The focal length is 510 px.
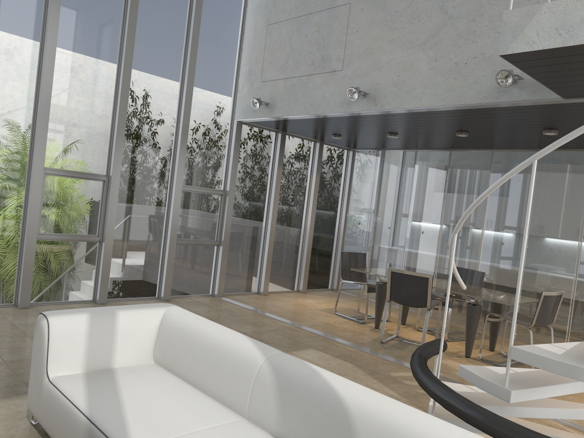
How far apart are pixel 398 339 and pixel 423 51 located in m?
3.45

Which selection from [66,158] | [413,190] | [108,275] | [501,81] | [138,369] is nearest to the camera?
[138,369]

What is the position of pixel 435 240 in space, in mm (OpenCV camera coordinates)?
(2300, 352, 8111)

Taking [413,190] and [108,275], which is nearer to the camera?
[108,275]

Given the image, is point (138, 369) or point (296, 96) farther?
point (296, 96)

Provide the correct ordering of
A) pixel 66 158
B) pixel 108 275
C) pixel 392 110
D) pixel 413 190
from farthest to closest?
pixel 413 190, pixel 108 275, pixel 66 158, pixel 392 110

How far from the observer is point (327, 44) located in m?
6.33

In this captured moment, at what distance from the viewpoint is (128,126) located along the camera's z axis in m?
6.54

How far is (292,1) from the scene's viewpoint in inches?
270

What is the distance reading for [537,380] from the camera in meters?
2.52

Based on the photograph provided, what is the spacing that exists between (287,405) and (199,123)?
5.46 metres

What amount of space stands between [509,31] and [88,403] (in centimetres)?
344

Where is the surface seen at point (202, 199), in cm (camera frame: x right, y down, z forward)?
(-132, -28, 743)

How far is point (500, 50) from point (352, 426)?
265 cm

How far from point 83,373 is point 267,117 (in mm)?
4773

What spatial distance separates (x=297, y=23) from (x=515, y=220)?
4.11 m

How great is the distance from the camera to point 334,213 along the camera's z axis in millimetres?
9474

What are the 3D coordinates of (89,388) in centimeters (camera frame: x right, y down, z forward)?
(-112, 94, 281)

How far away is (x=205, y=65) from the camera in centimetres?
724

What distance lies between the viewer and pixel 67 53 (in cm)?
593

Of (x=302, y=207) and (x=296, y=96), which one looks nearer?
(x=296, y=96)

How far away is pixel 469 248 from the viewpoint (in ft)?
25.4

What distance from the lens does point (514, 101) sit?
4.60 meters
